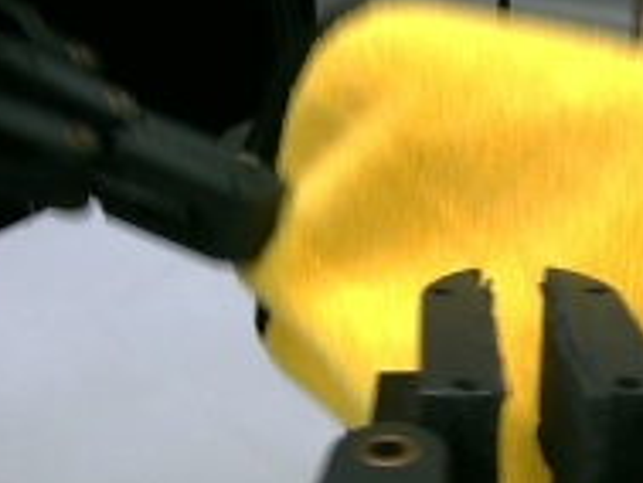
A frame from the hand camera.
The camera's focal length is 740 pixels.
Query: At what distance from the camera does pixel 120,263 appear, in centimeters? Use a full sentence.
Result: The distance from the camera to pixel 120,263 is 65.3 cm.
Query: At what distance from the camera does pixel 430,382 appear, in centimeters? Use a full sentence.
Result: The distance from the camera to pixel 430,382 is 7.7 cm.
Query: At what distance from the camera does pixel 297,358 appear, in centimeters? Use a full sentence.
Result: The distance from the camera to pixel 297,358 is 18.1 cm.
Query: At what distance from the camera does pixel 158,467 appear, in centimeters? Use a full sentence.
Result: The distance from the camera to pixel 158,467 is 45.2 cm.
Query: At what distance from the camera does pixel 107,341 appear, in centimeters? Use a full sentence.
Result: The distance from the camera to pixel 107,341 is 56.5 cm.
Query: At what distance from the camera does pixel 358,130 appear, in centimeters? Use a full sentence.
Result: The distance from the camera to pixel 358,130 is 17.1 cm.
